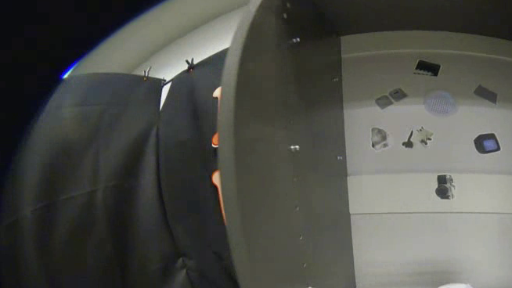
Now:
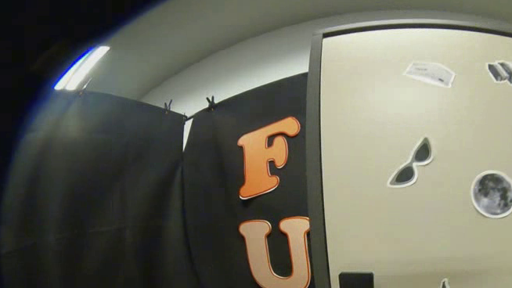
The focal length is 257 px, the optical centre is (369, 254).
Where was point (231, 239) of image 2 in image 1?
[205, 194]
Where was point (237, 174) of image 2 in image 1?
[211, 124]
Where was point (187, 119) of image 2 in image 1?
[166, 82]
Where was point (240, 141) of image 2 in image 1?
[215, 93]
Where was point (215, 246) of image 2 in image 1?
[189, 202]
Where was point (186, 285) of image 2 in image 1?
[161, 246]
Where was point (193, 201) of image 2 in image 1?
[168, 156]
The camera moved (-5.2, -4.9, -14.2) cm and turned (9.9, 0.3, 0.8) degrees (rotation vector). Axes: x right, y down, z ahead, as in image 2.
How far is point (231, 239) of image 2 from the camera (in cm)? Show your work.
Match in image 1: (205, 194)
Lens distortion: too large to triangulate
Estimated depth ≈ 100.4 cm
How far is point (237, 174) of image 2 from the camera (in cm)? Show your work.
Match in image 1: (211, 124)
Lens distortion: too large to triangulate
Estimated depth ≈ 94.4 cm
